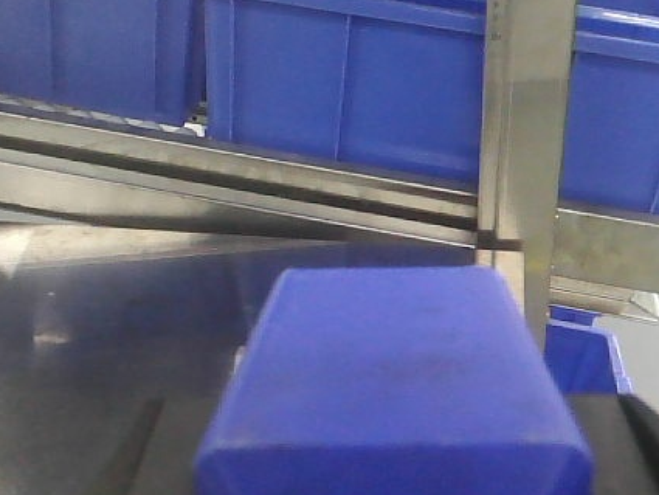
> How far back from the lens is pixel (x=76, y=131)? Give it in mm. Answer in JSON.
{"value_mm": 714}
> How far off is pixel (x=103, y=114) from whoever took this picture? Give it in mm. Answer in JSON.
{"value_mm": 778}
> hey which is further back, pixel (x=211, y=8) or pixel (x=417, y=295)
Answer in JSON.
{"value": "pixel (x=211, y=8)"}
